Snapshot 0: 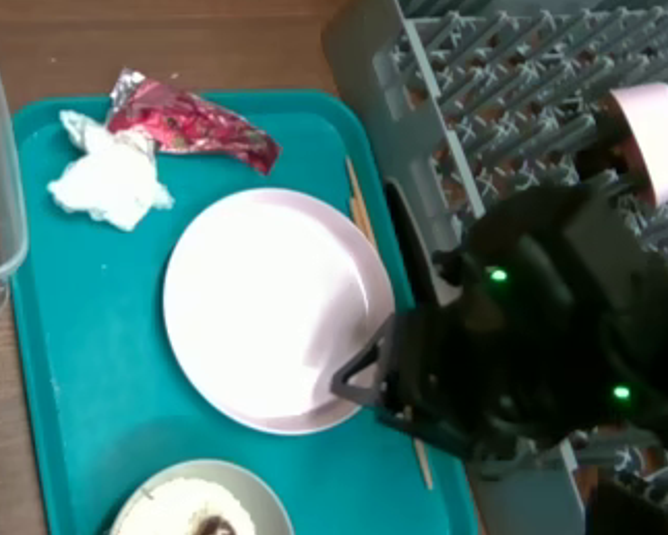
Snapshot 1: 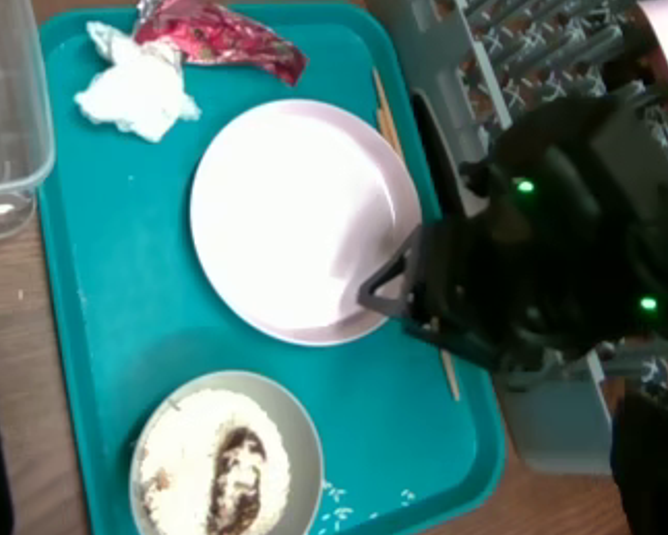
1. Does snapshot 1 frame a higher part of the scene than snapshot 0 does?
no
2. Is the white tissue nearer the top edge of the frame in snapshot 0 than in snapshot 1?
no
